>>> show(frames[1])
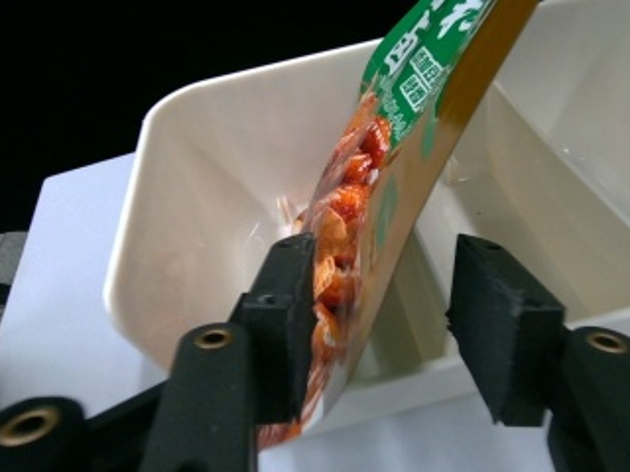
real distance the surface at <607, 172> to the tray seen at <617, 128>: 2.4 centimetres
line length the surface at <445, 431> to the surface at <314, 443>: 5.3 centimetres
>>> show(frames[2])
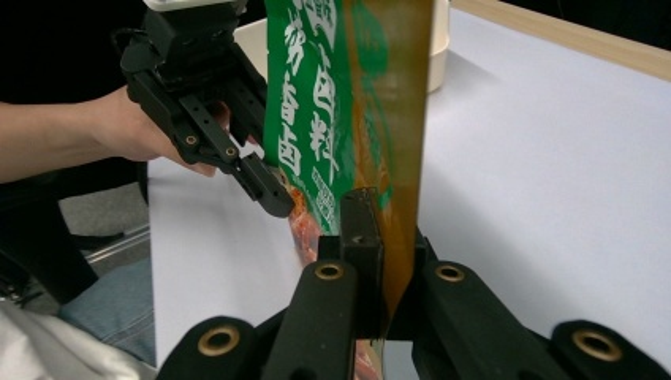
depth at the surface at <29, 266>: 47.8 centimetres
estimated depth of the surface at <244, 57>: 23.1 centimetres
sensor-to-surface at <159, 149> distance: 25.4 centimetres
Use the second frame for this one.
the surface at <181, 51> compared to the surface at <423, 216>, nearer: the surface at <181, 51>
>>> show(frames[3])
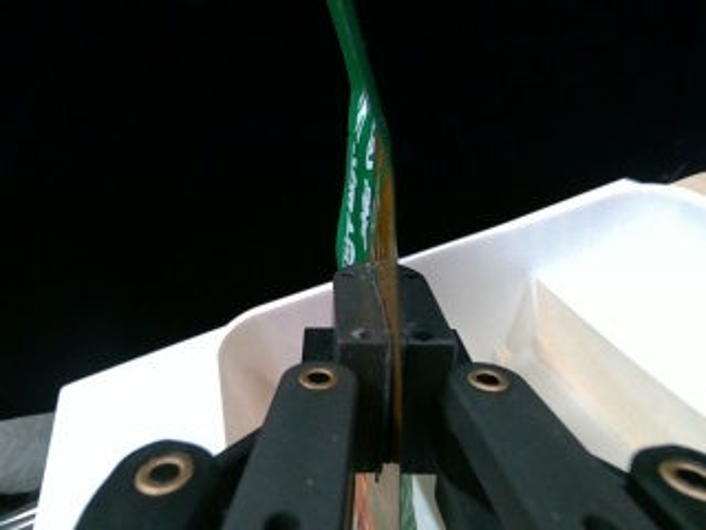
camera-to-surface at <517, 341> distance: 27.4 centimetres
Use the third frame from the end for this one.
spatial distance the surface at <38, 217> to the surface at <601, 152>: 36.6 centimetres
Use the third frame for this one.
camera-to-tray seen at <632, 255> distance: 26.4 centimetres
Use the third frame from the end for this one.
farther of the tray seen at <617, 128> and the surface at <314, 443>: the tray seen at <617, 128>
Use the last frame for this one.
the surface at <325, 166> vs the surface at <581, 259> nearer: the surface at <581, 259>
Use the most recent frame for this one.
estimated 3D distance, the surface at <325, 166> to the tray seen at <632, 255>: 70.3 centimetres
